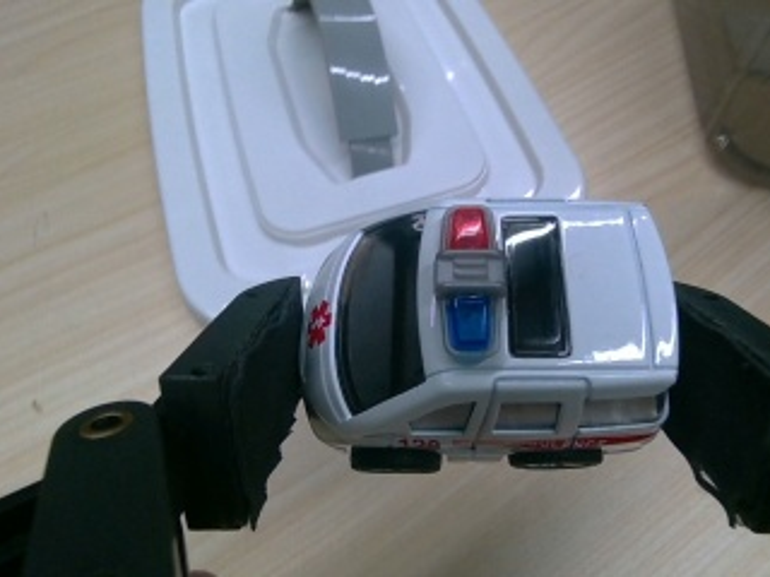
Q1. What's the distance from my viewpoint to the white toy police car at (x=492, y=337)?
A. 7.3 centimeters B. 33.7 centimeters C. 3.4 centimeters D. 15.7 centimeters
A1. A

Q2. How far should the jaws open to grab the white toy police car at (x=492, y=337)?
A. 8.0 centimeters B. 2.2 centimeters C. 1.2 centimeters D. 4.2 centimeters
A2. D

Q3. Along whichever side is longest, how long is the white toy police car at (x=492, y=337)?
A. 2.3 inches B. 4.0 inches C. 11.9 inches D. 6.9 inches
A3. A

